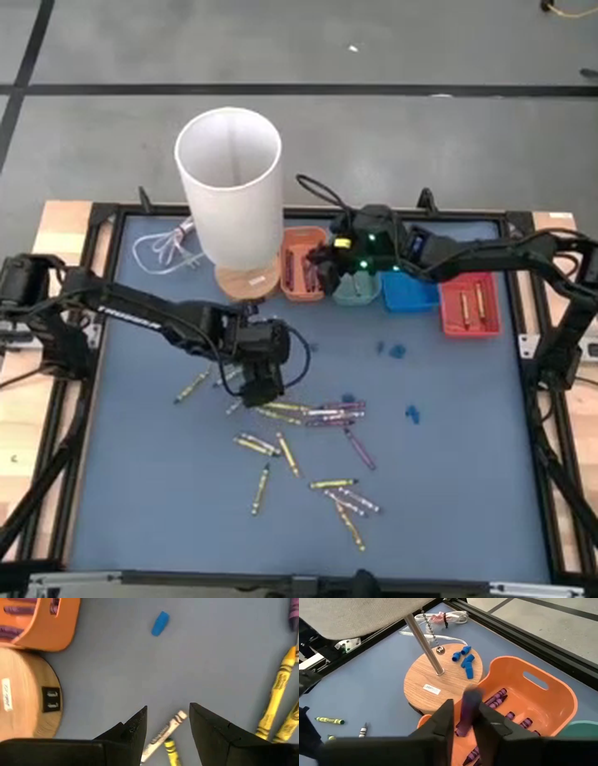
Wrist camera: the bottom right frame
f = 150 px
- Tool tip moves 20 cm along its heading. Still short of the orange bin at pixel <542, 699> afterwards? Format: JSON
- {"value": false}
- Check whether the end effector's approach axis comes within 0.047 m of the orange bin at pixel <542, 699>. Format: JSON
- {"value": false}
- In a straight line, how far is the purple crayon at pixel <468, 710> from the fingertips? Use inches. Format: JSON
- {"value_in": 0.8}
